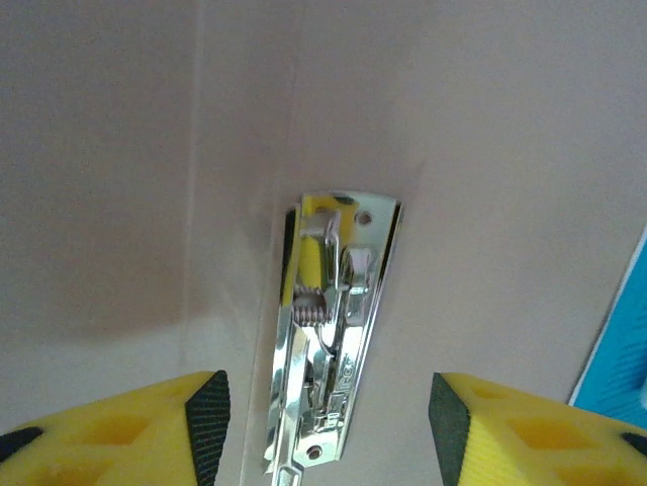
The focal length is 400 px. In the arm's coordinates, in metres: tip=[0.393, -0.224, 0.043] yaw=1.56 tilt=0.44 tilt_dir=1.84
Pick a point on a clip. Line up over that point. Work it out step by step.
Clip: pixel (329, 324)
Where the gripper would land: (294, 315)
Offset right in the picture ~ 0.011 m
Offset up in the picture ~ -0.006 m
Picture right, in the arm's axes = (cos(yaw), sin(yaw)) = (cos(1.56), sin(1.56)) = (0.011, 1.000)
Picture up, in the arm's axes = (-sin(yaw), cos(yaw)) = (-1.000, 0.011)
Move = offset right * picture right + offset up * picture up = 0.011 * (0.011, 1.000) + (-0.006) * (-1.000, 0.011) = (0.006, 0.011) m
Target = tip + move = (0.393, -0.224) + (0.006, 0.011) = (0.399, -0.213) m
Distance to move = sqrt(0.006**2 + 0.011**2) = 0.013 m
Lined up before moving (within 0.02 m)? 0.013 < 0.02, so yes
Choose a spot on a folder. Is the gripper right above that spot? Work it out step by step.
Folder: pixel (122, 203)
Where the gripper would land: (294, 315)
Offset right in the picture ~ -0.038 m
Offset up in the picture ~ 0.039 m
Picture right, in the arm's axes = (cos(yaw), sin(yaw)) = (cos(1.56), sin(1.56)) = (0.011, 1.000)
Picture up, in the arm's axes = (-sin(yaw), cos(yaw)) = (-1.000, 0.011)
Move = offset right * picture right + offset up * picture up = -0.038 * (0.011, 1.000) + 0.039 * (-1.000, 0.011) = (-0.039, -0.038) m
Target = tip + move = (0.393, -0.224) + (-0.039, -0.038) = (0.354, -0.262) m
Distance to move = sqrt((-0.039)**2 + (-0.038)**2) = 0.054 m
Lined up (within 0.02 m)? 0.054 >= 0.02, so no
